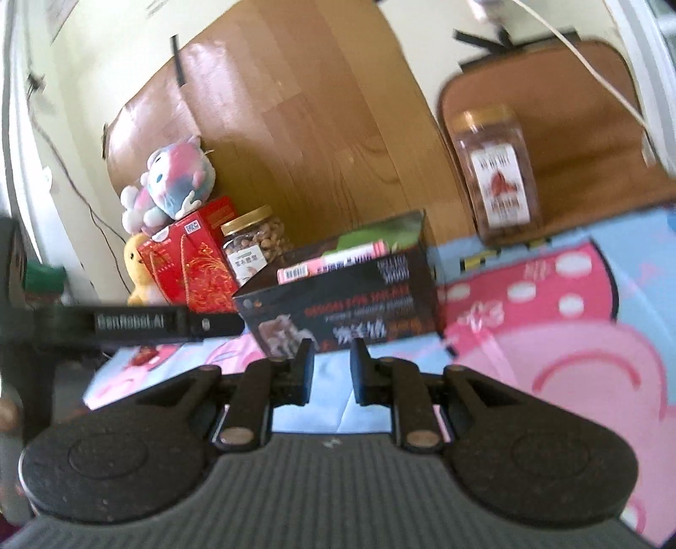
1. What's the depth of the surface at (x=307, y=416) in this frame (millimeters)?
232 millimeters
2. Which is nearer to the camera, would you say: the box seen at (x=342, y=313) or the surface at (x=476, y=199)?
the box seen at (x=342, y=313)
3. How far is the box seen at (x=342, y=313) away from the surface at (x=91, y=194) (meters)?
0.894 meters
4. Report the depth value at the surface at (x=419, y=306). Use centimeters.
25.4 centimeters
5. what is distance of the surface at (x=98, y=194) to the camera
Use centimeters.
73.0 centimeters
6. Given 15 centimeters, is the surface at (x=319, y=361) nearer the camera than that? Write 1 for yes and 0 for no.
0
